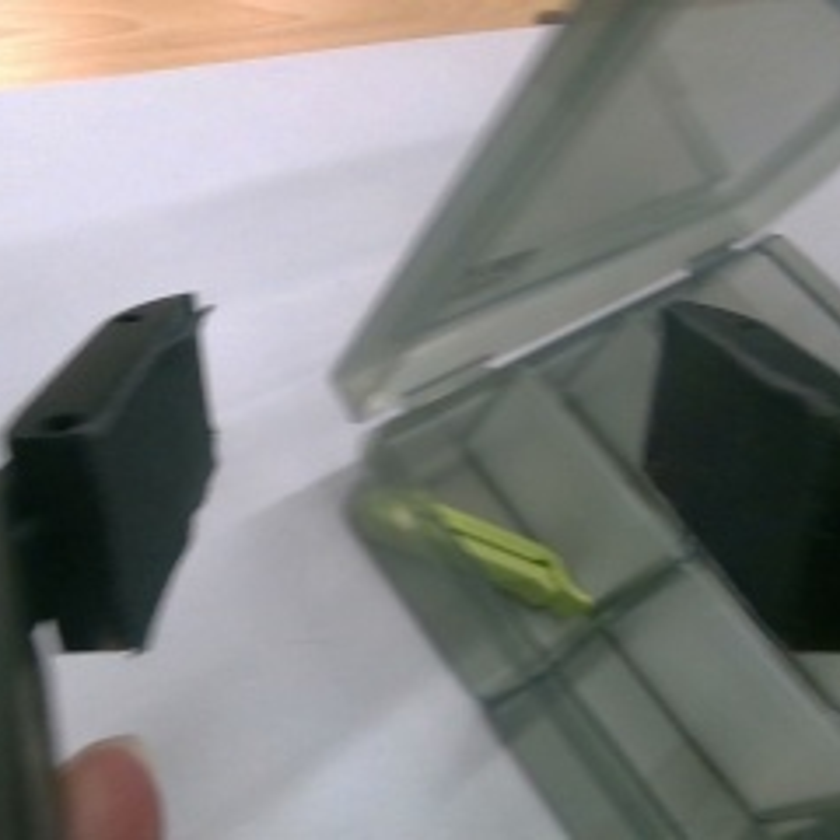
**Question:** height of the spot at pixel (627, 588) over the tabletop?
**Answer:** 2.1 centimetres.

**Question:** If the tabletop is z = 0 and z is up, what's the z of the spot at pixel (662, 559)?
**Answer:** 3.8 centimetres.

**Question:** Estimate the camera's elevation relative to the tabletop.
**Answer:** 18.1 centimetres.

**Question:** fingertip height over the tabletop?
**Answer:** 10.0 centimetres.

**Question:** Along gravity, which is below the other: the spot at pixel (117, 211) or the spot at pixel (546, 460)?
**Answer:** The spot at pixel (117, 211).

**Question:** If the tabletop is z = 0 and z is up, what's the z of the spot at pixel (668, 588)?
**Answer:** 3.3 centimetres.

